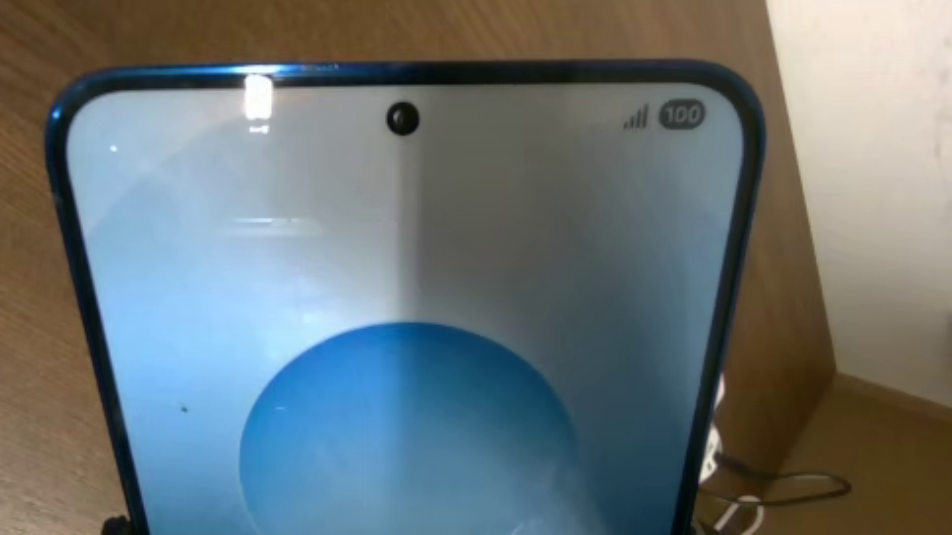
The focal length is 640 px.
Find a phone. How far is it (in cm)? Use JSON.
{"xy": [406, 254], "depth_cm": 7.6}
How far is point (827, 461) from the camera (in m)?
0.874
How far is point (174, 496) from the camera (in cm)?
8.5
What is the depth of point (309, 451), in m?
0.084
